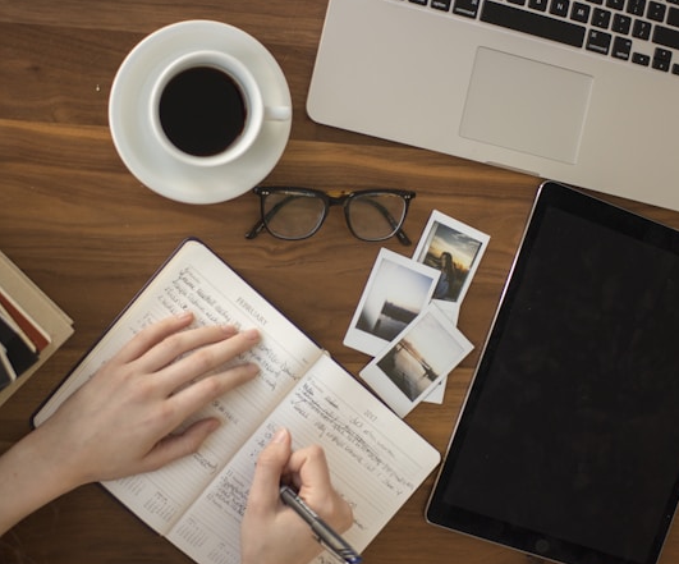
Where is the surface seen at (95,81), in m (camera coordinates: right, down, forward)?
(-0.26, -0.22, 0.76)

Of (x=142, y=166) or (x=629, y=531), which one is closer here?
(x=142, y=166)

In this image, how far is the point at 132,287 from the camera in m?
0.78

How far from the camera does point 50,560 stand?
2.57ft

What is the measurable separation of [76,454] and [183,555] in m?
0.17

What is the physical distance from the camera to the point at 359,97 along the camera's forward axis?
0.77 metres

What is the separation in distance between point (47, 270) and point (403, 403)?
1.38ft

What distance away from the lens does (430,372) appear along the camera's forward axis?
819mm

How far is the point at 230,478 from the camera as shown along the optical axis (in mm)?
785

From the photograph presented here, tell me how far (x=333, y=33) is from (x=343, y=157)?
132mm

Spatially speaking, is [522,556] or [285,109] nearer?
[285,109]

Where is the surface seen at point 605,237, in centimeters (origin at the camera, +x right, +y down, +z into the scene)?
(30, -5, 82)

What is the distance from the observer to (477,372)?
82cm

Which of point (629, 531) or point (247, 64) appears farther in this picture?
point (629, 531)

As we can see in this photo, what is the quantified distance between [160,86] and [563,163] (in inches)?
17.7

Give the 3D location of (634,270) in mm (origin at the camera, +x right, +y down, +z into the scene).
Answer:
(337, -13, 823)

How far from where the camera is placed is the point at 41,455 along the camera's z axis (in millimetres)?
738

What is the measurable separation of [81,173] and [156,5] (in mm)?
198

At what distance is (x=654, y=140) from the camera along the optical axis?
82 centimetres

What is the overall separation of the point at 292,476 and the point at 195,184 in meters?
0.33

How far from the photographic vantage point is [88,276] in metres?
0.77
